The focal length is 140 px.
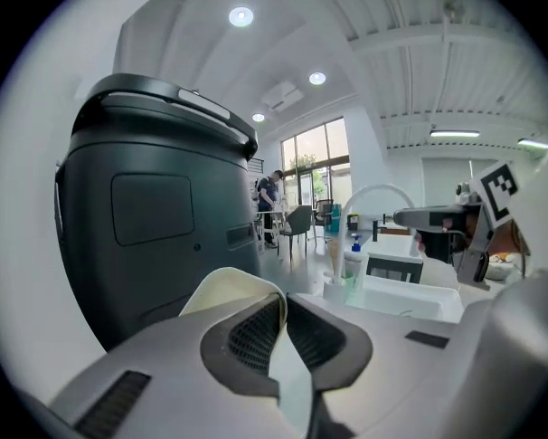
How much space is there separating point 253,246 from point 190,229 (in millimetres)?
233

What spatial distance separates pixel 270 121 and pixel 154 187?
6966 millimetres

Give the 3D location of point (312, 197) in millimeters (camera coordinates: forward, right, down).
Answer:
(5520, 1592, -912)

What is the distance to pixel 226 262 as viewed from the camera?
1.142 feet

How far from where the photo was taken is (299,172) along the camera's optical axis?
5.80 meters

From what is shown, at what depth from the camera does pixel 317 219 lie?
322.0 centimetres

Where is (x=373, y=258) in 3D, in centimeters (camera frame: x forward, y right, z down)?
(74.4, 64.9, 25.0)

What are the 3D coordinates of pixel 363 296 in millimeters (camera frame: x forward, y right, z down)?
(374, 307, 262)

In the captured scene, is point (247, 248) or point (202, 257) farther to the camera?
point (247, 248)

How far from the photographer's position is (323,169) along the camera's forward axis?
5013 mm

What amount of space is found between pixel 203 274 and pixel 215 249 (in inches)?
2.67

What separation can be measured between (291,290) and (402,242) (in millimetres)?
1183

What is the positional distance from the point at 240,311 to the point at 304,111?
609.2cm

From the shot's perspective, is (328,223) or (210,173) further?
(328,223)

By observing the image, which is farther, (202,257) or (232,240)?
(232,240)

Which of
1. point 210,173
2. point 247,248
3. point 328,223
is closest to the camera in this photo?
point 210,173

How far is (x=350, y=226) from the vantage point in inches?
163.18

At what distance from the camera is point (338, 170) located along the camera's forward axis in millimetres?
4599

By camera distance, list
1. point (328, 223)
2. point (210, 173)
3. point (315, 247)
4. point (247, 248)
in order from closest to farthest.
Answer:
point (210, 173) < point (247, 248) < point (315, 247) < point (328, 223)

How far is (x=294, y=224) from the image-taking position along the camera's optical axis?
187.1 centimetres

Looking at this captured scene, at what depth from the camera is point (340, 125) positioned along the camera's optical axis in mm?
4209

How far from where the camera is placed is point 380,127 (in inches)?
80.84

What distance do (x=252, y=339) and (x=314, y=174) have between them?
5831 mm
